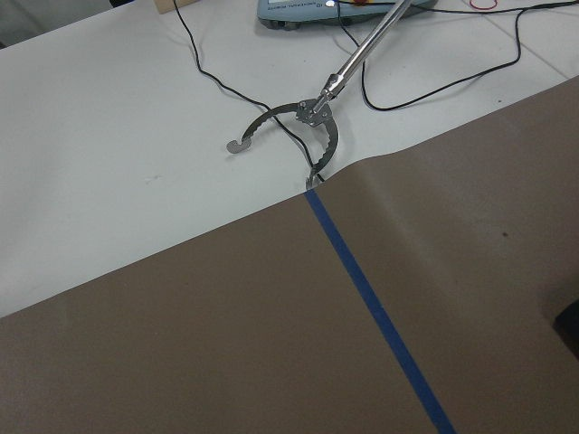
1. What's the camera depth reading for the surface at [80, 133], in millimetres? No need to be exact. Leave out the unit.
642
2. Depth reading at the surface at [317, 22], in millimetres? No need to be exact. Leave out the unit.
715
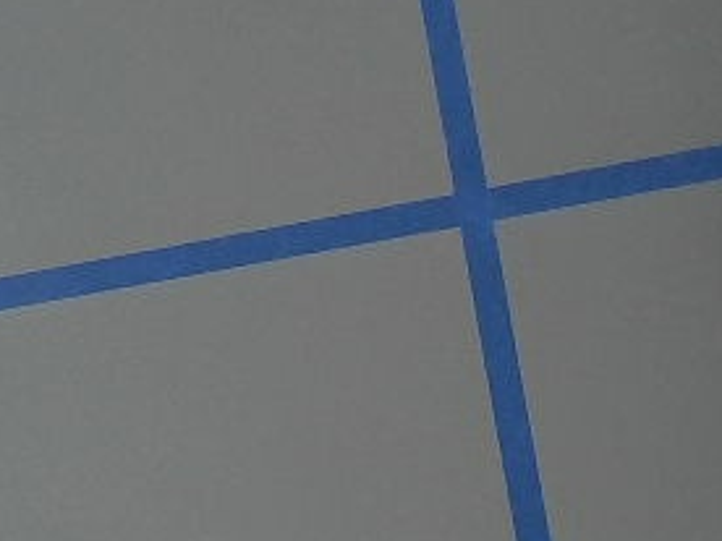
3. What's the camera depth reading for the surface at [380, 207], in millimetres? No need to be exact. Leave out the unit.
370
4. Depth reading at the surface at [40, 92], in millimetres? No need to be exact. Leave out the unit.
380
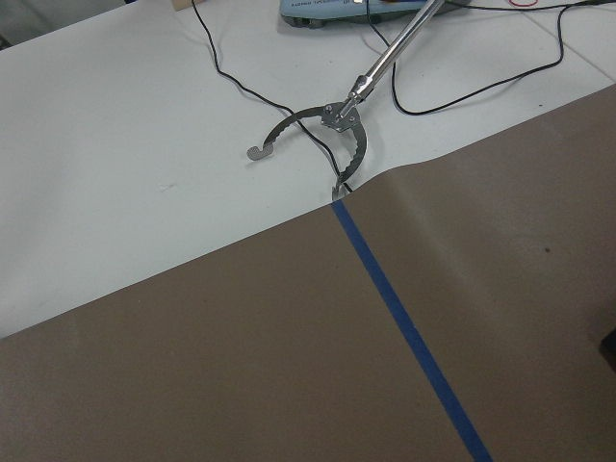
5. What's the camera depth reading for the surface at [477, 19], in millimetres? No need to be exact. Leave out the unit.
663
6. Depth reading at the surface at [342, 310], in millimetres? No need to be exact. Leave out the unit.
329
